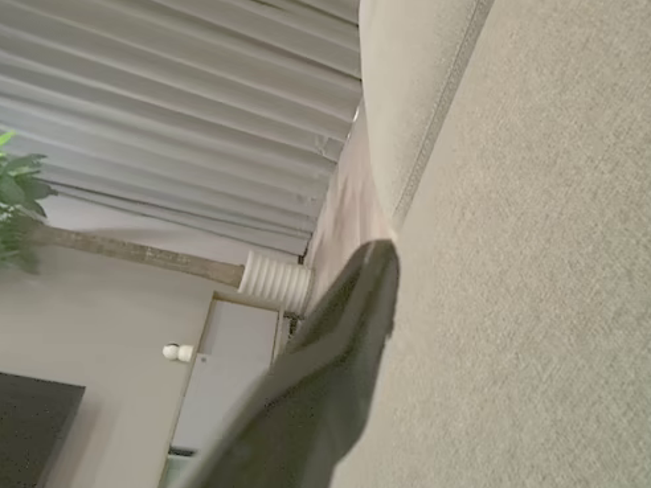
pixel (28, 442) observed depth: 9.5 feet
depth margin pixel (56, 224) over pixel (500, 376): 12.6 feet
pixel (413, 33) to pixel (611, 39) dist: 1.8 feet
